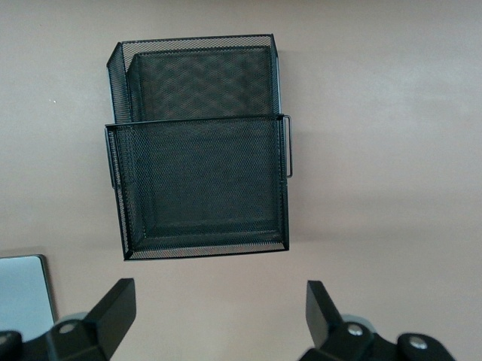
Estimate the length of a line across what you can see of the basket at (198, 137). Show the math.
Actual size ≈ 26.2 cm
Edge pixels: (109, 152), (290, 142)
Size in pixels = sqrt((290 - 109)^2 + (152 - 142)^2) = 181 px
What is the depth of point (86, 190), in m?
0.564
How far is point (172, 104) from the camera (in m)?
0.539
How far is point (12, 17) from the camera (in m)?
0.512
